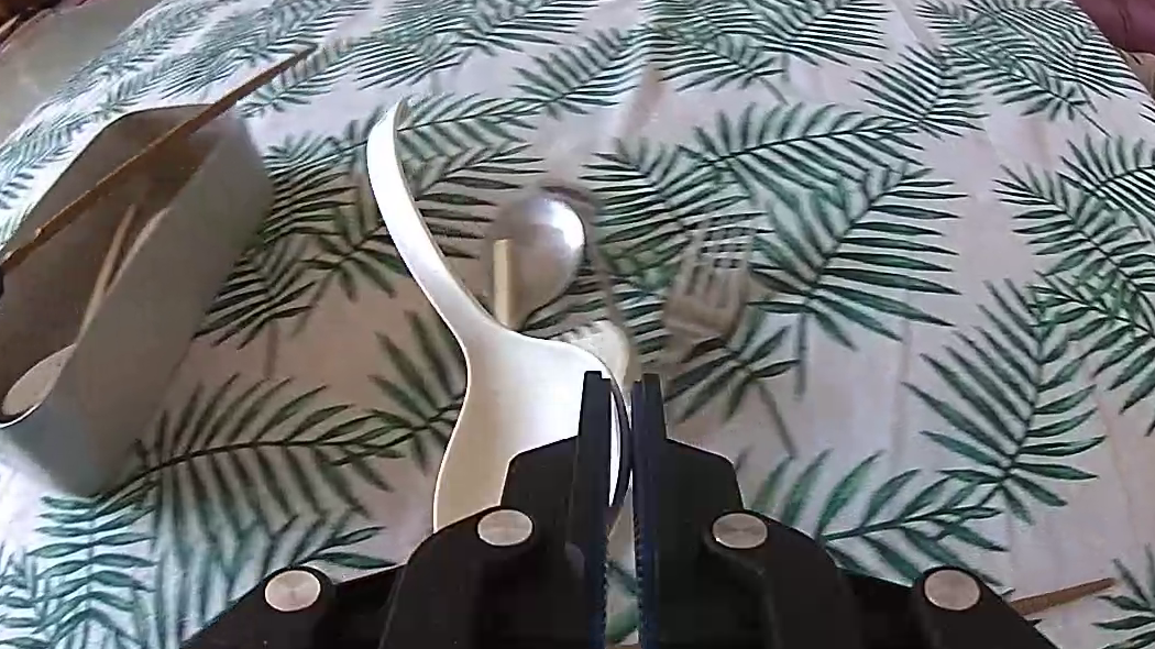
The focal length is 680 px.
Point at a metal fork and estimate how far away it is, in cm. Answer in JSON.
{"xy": [706, 298], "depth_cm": 26.5}
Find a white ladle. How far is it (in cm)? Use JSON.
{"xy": [523, 382], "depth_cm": 15.1}
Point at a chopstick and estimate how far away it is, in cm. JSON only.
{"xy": [186, 129], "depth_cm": 32.3}
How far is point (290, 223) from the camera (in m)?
0.32
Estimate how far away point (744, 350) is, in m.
0.25
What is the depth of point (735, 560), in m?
0.07
